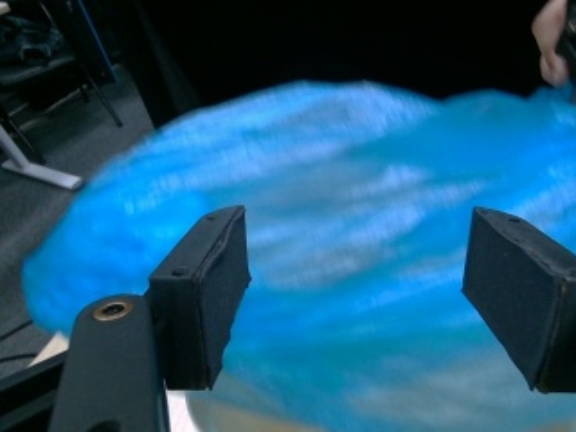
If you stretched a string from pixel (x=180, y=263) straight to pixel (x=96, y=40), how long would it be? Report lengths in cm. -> Around 266 centimetres.
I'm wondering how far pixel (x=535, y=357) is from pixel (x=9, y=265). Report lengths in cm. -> Around 188 centimetres.
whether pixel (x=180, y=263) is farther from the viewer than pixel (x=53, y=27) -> No.
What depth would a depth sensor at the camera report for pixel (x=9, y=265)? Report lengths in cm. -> Around 159 centimetres.
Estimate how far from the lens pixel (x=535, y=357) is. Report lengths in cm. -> Around 7 centimetres.
